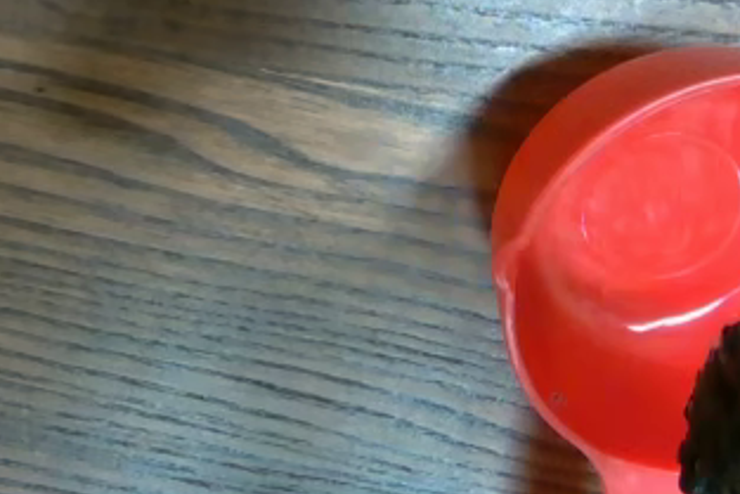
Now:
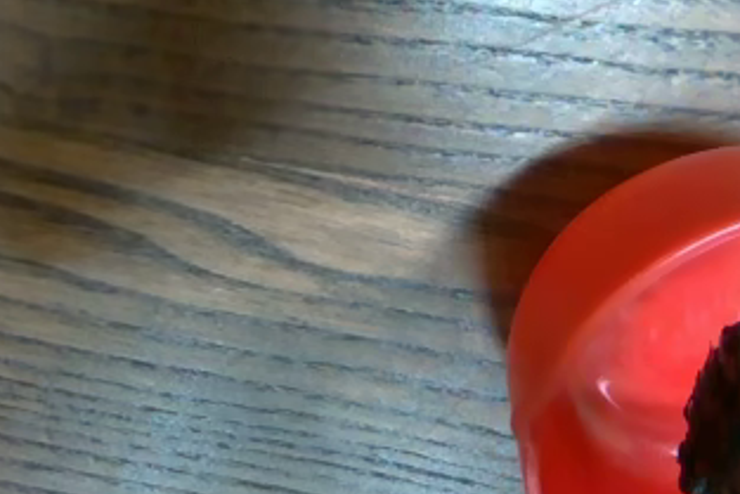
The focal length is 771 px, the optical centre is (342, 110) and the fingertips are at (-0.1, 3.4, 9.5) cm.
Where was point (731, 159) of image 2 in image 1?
[673, 54]
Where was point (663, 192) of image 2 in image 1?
[616, 83]
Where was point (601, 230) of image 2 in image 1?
[568, 116]
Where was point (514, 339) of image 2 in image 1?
[495, 229]
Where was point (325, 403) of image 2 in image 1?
[332, 289]
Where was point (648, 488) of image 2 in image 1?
[614, 356]
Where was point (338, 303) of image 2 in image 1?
[344, 199]
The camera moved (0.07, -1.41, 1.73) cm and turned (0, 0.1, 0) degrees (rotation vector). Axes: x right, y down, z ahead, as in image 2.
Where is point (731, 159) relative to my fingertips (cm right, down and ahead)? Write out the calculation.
Same point in image 1: (673, 54)
Lens distortion: small
Without the rotation = (673, 54) rotated by (0, -0.1, 0) degrees = (671, 54)
Shift in y = 54 − 159 = -105 px
Pixels from centre = 54 − 110 = -56 px
Depth = (focal length × move down − pixels from centre × move ahead) / shift = (771 × (-1.41) − (-56) × 1.73) / (-105) = (-1087.11 − (-96.88)) / (-105) = -990.23 / (-105) = 9.4 cm
Right of the camera = (x − centre x) × depth / focal length = (731 − 342) × 9.4 / 771 = 4.7 cm
Down from the camera = (y − centre y) × depth / focal length = (159 − 110) × 9.4 / 771 = 0.6 cm
From the fingertips = (right, down, depth) − fingertips = (4.7, 0.6, 9.4) − (-0.1, 3.4, 9.5) = (4.8, -2.8, -0.1) cm
If I closed now, would that point be between the fingertips? no
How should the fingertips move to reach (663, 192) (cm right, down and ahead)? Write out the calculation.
Same point in image 1: (616, 83)
Lens distortion: small
Without the rotation = (616, 83) rotated by (0, -0.1, 0) degrees = (614, 83)
Shift in y = 83 − 192 = -109 px
Pixels from centre = 83 − 110 = -27 px
Depth = (focal length × move down − pixels from centre × move ahead) / shift = (771 × (-1.41) − (-27) × 1.73) / (-109) = (-1087.11 − (-46.71)) / (-109) = -1040.4 / (-109) = 9.5 cm
Right of the camera = (x − centre x) × depth / focal length = (663 − 342) × 9.5 / 771 = 4.0 cm
Down from the camera = (y − centre y) × depth / focal length = (192 − 110) × 9.5 / 771 = 1.0 cm
From the fingertips = (right, down, depth) − fingertips = (4.0, 1.0, 9.5) − (-0.1, 3.4, 9.5) = (4.1, -2.4, 0.0) cm
If I closed now, would that point be between the fingertips? no
